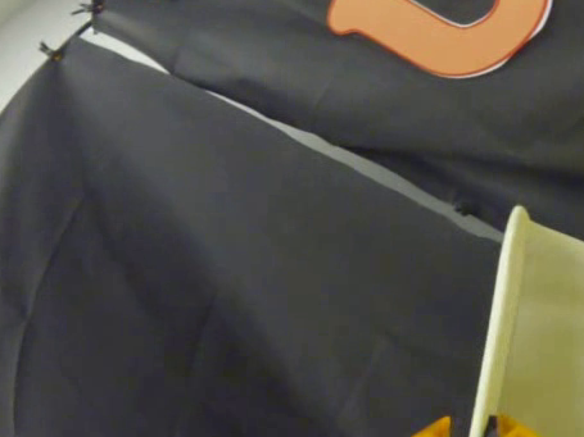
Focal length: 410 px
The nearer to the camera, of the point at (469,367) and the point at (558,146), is the point at (558,146).
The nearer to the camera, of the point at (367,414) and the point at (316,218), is the point at (367,414).
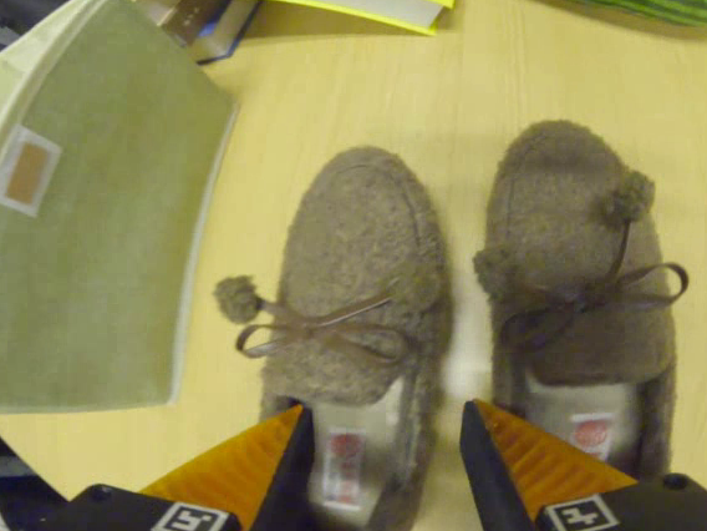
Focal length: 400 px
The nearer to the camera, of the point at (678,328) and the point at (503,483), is the point at (503,483).
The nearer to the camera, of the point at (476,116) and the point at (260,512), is the point at (260,512).
